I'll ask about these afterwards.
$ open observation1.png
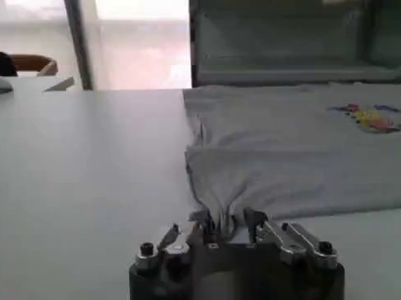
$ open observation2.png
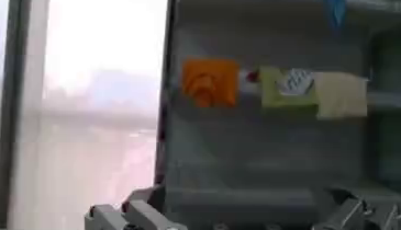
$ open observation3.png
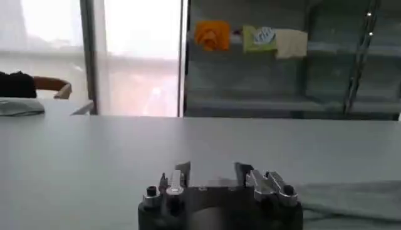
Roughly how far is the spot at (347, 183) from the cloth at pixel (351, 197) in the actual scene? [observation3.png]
My estimate is 4.9 cm.
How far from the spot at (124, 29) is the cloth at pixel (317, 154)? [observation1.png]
My estimate is 159.4 cm.
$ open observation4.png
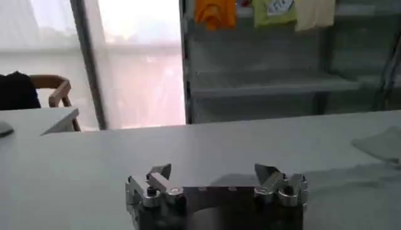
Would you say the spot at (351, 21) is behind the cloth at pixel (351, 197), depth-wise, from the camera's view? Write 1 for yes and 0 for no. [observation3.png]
1
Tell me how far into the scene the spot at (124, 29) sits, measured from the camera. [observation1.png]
That's 161.9 cm.
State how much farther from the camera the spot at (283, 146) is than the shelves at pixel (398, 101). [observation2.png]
That's about 31.8 cm.
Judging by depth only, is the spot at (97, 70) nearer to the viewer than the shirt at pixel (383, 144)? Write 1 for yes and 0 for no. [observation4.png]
0
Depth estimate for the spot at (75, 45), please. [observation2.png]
Its depth is about 169.7 cm.
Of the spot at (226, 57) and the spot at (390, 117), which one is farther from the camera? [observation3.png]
the spot at (390, 117)
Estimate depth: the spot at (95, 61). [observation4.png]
The camera is 150.3 cm from the spot at (95, 61).
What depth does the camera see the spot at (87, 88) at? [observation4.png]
The camera is 157.4 cm from the spot at (87, 88).
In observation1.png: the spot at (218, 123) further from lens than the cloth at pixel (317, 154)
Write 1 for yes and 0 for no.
1
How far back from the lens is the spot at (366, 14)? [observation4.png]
Approximately 98.2 cm.
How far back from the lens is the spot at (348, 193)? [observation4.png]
Maybe 27.8 cm.
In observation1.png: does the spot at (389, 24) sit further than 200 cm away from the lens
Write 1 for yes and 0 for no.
0
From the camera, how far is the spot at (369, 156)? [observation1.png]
31.9 cm, roughly.
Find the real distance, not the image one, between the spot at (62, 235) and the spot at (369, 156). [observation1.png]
Estimated: 33.8 cm.
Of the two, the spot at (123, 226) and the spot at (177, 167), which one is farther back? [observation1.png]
The spot at (177, 167) is more distant.
